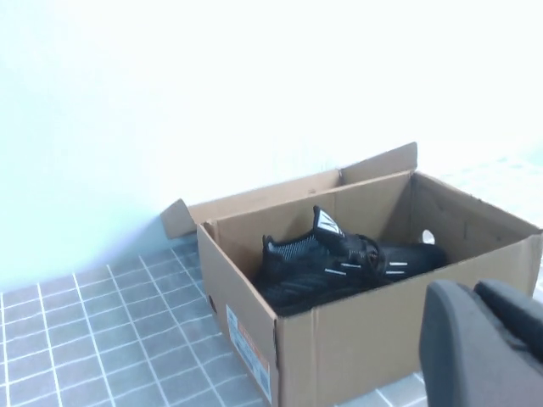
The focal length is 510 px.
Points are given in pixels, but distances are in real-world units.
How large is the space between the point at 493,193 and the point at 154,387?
65.6 cm

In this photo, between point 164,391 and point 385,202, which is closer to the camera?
point 164,391

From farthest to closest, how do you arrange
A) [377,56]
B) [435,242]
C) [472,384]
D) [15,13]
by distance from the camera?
[377,56]
[435,242]
[15,13]
[472,384]

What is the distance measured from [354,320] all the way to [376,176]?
0.374 m

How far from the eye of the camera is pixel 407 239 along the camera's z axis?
750mm

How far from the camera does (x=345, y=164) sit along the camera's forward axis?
0.899 metres

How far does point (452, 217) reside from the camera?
66.0cm

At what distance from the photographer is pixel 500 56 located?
0.949 m

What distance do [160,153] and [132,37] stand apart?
0.162 m

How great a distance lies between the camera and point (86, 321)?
663 mm

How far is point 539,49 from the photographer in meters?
0.985

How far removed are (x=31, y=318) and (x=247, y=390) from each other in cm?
32.7

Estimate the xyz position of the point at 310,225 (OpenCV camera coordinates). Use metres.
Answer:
(0.054, 0.014, 0.668)

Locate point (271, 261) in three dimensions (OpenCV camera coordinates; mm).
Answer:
(4, 55, 607)

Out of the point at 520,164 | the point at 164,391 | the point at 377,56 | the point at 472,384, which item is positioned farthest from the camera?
the point at 520,164

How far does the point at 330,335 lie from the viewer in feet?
1.509

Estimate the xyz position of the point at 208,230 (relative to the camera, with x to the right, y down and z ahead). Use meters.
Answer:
(-0.071, 0.018, 0.609)

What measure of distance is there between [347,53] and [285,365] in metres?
0.543

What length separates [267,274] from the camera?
0.615m

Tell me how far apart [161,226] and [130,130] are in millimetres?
159

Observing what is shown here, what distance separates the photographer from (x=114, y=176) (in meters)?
0.735

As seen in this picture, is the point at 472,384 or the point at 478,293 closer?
the point at 472,384

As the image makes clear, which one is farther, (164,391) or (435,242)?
(435,242)
